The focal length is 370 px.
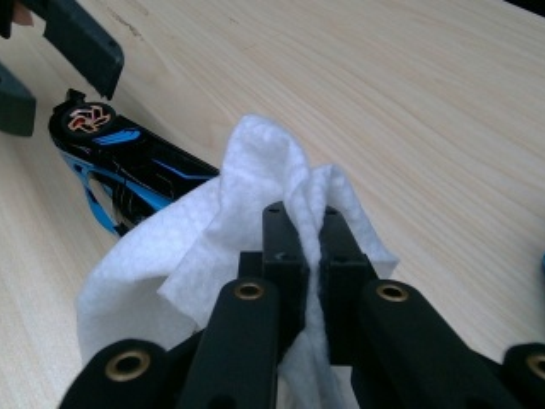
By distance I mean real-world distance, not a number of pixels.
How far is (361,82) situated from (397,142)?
0.221ft

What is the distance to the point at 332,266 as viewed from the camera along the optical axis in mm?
73

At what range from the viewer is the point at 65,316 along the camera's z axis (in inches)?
6.42

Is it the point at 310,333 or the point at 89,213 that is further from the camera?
the point at 89,213

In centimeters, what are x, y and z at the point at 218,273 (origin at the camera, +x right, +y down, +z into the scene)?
(-1.4, 1.8, 9.7)

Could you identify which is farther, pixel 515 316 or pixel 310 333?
pixel 515 316

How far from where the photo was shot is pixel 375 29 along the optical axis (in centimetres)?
33.7

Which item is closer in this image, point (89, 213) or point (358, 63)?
point (89, 213)

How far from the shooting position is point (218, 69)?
0.28 m

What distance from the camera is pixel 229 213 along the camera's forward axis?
9.8 cm

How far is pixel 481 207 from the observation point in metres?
0.22

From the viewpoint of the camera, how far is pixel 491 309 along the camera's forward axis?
0.18m

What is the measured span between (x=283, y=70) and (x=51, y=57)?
181 mm

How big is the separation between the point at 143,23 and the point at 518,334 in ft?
1.15

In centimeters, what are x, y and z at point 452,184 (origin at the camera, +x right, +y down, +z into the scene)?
(10.8, -1.2, 22.6)

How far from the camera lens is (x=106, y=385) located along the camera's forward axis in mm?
50

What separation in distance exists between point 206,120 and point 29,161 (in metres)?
0.11
